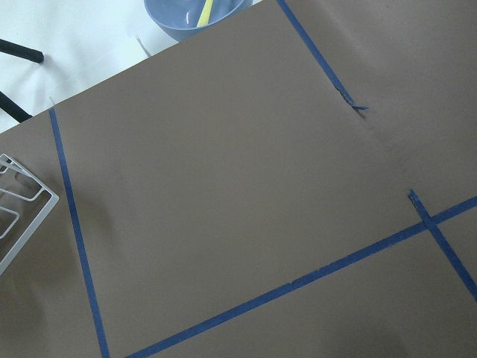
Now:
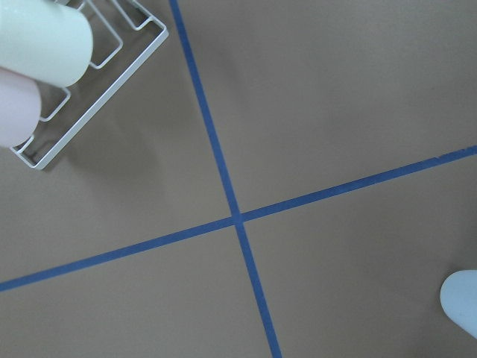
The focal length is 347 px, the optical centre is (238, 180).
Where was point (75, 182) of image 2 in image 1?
out of view
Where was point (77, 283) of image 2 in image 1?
out of view
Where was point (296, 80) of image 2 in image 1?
[124, 273]
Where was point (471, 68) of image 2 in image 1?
[267, 219]
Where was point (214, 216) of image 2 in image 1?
out of view
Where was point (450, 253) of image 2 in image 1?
out of view
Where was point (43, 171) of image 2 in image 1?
out of view
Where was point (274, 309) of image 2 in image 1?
out of view
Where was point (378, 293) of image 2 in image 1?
out of view
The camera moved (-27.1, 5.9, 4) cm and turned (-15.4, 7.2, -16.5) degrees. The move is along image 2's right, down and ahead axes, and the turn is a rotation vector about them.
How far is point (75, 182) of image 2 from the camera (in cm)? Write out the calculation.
Match in image 1: out of view, so can't triangulate
Depth by eye ≈ 38.0 cm
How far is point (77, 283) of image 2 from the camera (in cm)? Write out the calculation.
Match in image 1: out of view, so can't triangulate
Depth by eye ≈ 37.0 cm
